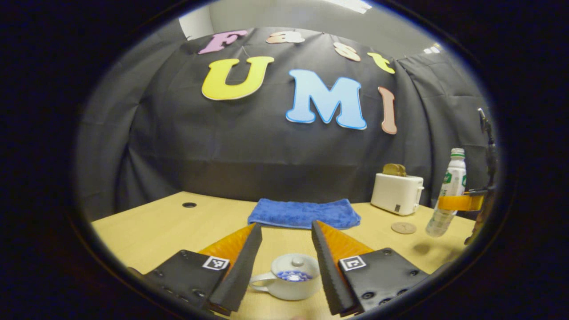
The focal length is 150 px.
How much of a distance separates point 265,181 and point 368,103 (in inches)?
26.33

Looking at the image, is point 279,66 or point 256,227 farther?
point 279,66

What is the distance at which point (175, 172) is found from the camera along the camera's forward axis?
0.550m

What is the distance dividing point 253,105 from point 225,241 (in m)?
0.585

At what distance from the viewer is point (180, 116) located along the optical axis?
52.3 cm

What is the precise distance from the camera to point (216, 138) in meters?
0.546

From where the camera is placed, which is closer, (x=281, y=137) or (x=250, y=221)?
(x=250, y=221)

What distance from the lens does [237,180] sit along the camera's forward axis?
1.856 ft

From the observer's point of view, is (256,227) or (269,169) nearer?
(256,227)

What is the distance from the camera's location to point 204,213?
39.8cm

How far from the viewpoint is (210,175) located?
56.1 centimetres

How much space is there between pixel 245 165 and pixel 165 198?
1.385 ft

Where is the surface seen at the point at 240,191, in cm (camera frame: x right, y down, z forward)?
(-18.6, 12.8, 57.1)

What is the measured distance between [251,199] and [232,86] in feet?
1.936

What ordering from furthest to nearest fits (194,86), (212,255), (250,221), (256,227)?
(194,86), (250,221), (256,227), (212,255)

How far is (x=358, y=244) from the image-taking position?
8.1cm

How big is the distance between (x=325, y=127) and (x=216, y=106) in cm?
49.4

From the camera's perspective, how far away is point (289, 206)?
482 millimetres

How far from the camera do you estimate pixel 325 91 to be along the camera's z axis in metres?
0.557

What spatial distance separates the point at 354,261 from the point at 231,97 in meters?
0.685

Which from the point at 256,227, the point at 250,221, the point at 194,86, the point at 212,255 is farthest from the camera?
the point at 194,86

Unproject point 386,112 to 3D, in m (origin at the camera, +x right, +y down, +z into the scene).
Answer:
(0.565, -0.327, 0.586)

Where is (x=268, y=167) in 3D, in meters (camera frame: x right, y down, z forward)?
(-0.063, 0.014, 0.564)
